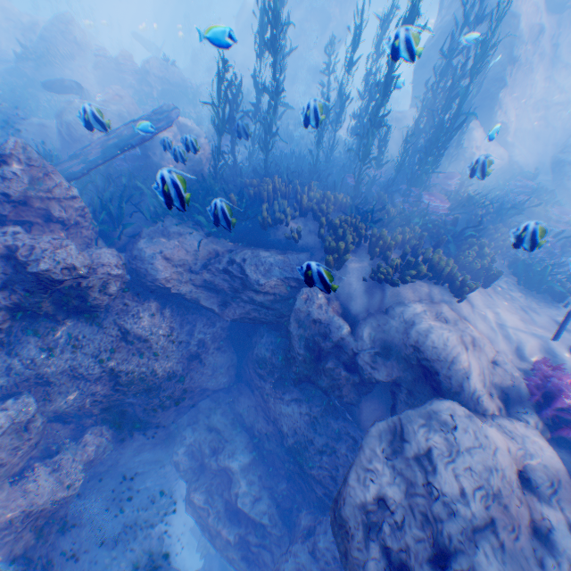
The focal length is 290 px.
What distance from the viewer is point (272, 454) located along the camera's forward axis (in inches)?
347

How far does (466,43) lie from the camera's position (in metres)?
9.41

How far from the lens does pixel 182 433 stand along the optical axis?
9.62 metres

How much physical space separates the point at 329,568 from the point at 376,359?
15.3 ft

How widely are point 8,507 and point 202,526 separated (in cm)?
495

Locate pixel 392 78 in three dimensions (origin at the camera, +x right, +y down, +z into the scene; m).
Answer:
(2.99, -5.82, 8.01)

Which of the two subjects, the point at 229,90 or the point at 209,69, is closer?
the point at 229,90

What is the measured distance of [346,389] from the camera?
6.89m

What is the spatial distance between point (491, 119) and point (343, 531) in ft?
59.1

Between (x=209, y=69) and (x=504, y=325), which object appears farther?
(x=209, y=69)

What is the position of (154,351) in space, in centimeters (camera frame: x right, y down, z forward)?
(-353, 179, 770)

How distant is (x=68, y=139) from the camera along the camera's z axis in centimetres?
1100

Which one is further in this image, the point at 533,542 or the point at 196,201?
the point at 196,201

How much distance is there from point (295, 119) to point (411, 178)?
1887 cm

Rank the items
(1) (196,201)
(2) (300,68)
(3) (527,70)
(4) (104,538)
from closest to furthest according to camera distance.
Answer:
(1) (196,201)
(4) (104,538)
(3) (527,70)
(2) (300,68)

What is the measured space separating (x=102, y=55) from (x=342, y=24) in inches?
789

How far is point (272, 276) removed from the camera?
24.0 ft

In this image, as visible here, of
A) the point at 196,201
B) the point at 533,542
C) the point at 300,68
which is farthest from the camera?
the point at 300,68

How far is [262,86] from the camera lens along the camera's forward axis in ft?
27.6

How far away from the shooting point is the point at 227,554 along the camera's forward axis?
8.07 meters

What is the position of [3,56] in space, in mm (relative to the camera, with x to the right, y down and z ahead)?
(-18993, -15393, 19203)

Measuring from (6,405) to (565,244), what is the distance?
16557 millimetres

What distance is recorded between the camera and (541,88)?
602 inches
